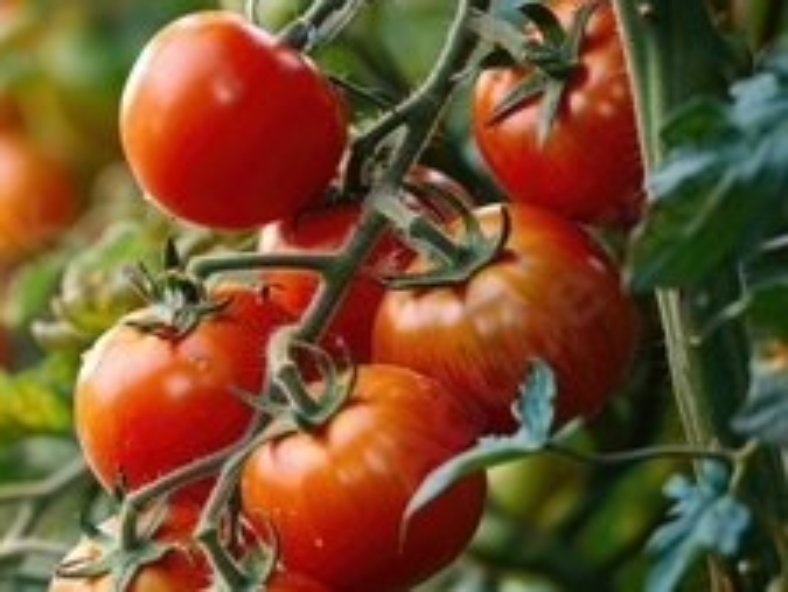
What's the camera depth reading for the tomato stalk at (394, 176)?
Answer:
97.1 cm.
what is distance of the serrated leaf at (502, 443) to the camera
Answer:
89.9 cm.
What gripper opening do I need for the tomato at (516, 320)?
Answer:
6.7 cm.
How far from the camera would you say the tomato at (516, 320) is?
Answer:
94.8 cm.
